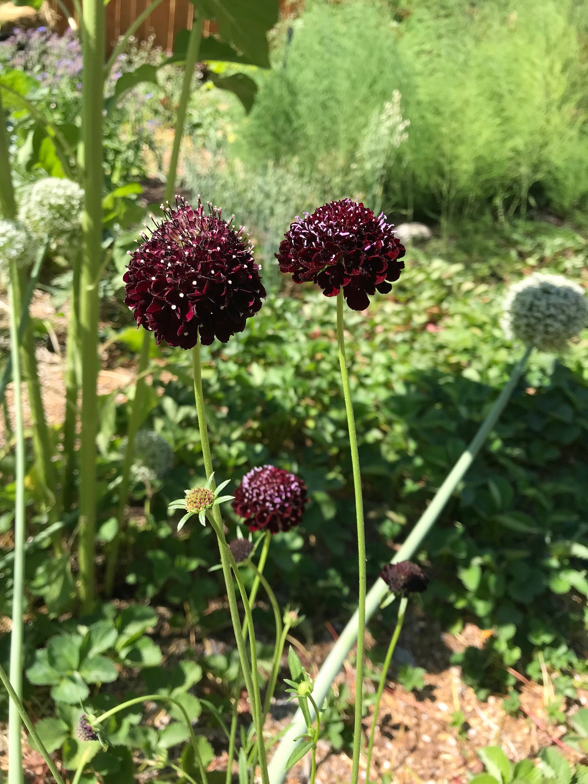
Operator: How far should the jaws open to grab the white allium flower globe located at x=53, y=211? Use a full sentence.
Robot: To fit around the white allium flower globe located at x=53, y=211, the fingers should spread 6.0cm.
Operator: Report the depth value at the white allium flower globe located at x=53, y=211. Use a full sentence.
Robot: The range from the camera to the white allium flower globe located at x=53, y=211 is 62.1cm.
